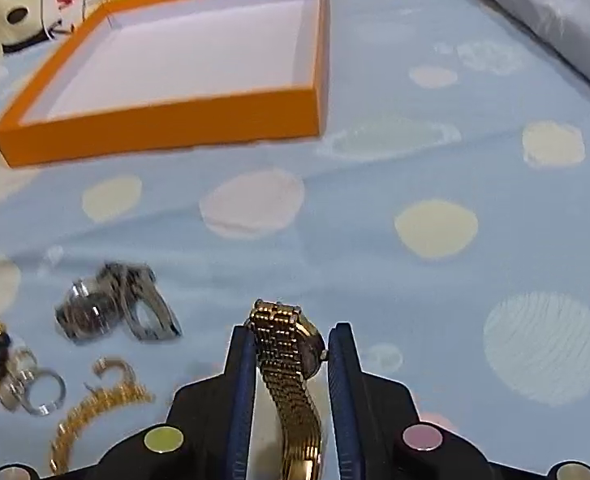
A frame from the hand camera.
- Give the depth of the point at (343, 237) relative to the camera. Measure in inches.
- Around 8.4 inches
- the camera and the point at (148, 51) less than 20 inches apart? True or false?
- True
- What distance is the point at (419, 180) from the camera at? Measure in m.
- Around 0.229 metres
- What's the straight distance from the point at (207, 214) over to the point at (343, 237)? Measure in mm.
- Around 67 millimetres
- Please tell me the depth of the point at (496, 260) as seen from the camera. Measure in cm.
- Around 19.3 centimetres
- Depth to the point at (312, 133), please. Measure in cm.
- Around 26.0 centimetres
